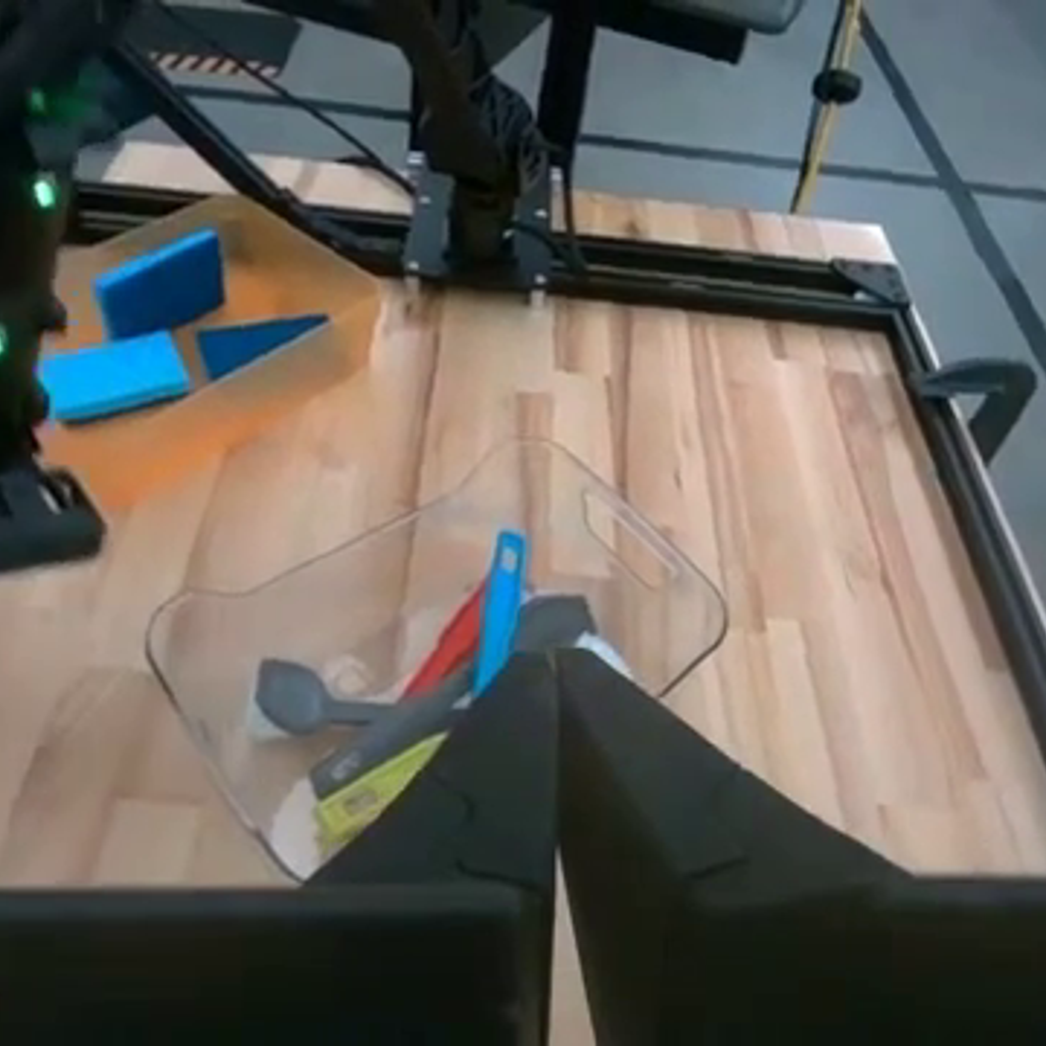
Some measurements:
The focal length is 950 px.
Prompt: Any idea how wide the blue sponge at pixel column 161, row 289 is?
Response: 0.057 m

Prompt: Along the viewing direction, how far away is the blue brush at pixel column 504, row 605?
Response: 0.542 m

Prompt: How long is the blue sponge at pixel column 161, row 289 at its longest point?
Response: 0.099 m

